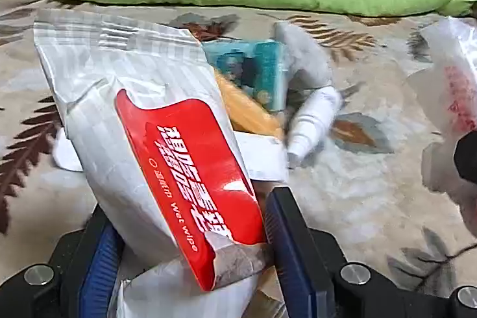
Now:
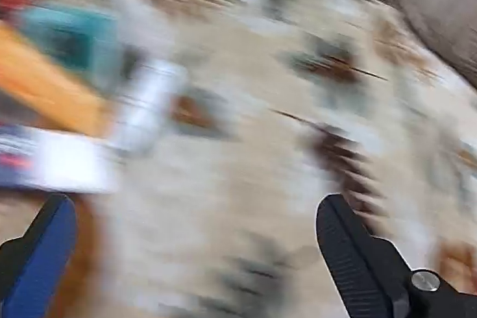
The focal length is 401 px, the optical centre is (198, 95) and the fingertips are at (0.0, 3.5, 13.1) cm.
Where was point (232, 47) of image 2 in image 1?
[384, 80]
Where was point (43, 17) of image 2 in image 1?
[215, 48]
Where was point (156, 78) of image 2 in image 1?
[321, 99]
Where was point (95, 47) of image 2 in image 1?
[265, 69]
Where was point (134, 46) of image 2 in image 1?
[299, 72]
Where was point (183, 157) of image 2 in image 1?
[350, 166]
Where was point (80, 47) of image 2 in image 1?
[251, 70]
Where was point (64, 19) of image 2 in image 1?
[235, 47]
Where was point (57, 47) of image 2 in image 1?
[229, 73]
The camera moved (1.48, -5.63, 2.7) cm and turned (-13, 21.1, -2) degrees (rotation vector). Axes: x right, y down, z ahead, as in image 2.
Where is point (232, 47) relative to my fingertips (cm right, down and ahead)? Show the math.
Same point in image 1: (384, 80)
Lens distortion: significant, but it mostly cancels in the depth
With the camera's turn undone = (384, 80) rotated by (13, -21.1, 2) degrees = (229, -5)
Shift in y = -5 − 47 = -52 px
Pixels from centre = -5 − 95 = -100 px
Depth = (focal length × move down − pixels from centre × move ahead) ÷ shift = (401 × (-5.63) − (-100) × 2.7) ÷ (-52) = (-2257.63 − (-270)) ÷ (-52) = -1987.63 ÷ (-52) = 38.2 cm
Right of the camera = (x − centre x) × depth ÷ focal length = (232 − 198) × 38.2 ÷ 401 = 3.2 cm
Down from the camera = (y − centre y) × depth ÷ focal length = (47 − 95) × 38.2 ÷ 401 = -4.6 cm
Offset = (right, down, depth) − fingertips = (3.2, -4.6, 38.2) − (0.0, 3.5, 13.1) = (3.2, -8.1, 25.1) cm
Between the fingers? no
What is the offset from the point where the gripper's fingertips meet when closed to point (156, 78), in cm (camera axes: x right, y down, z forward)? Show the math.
Same point in image 1: (321, 99)
Lens distortion: small
With the camera's turn undone = (321, 99) rotated by (13, -21.1, 2) degrees = (171, 9)
Shift in y = 9 − 78 = -69 px
Pixels from centre = 9 − 95 = -86 px
Depth = (focal length × move down − pixels from centre × move ahead) ÷ shift = (401 × (-5.63) − (-86) × 2.7) ÷ (-69) = (-2257.63 − (-232.2)) ÷ (-69) = -2025.43 ÷ (-69) = 29.4 cm
Right of the camera = (x − centre x) × depth ÷ focal length = (156 − 198) × 29.4 ÷ 401 = -3.1 cm
Down from the camera = (y − centre y) × depth ÷ focal length = (78 − 95) × 29.4 ÷ 401 = -1.2 cm
Offset = (right, down, depth) − fingertips = (-3.1, -1.2, 29.4) − (0.0, 3.5, 13.1) = (-3.1, -4.7, 16.3) cm
Between the fingers? no
